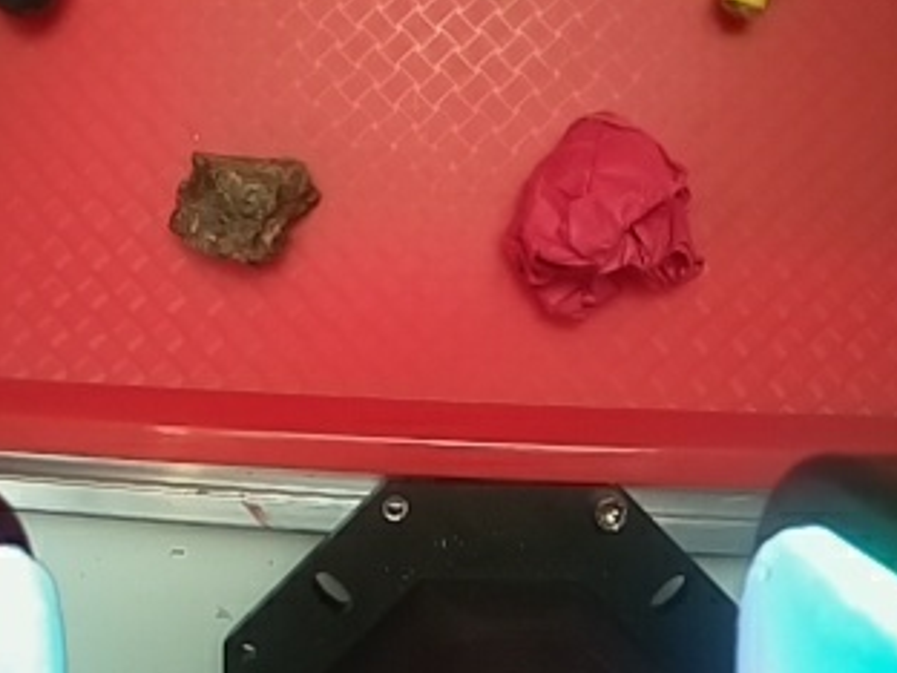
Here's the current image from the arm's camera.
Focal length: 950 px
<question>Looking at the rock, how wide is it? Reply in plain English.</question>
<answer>A gripper closing on the rock needs an opening of about 3.7 centimeters.</answer>
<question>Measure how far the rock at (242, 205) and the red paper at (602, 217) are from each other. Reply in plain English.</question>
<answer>The rock and the red paper sit about 9.6 centimeters from each other.</answer>
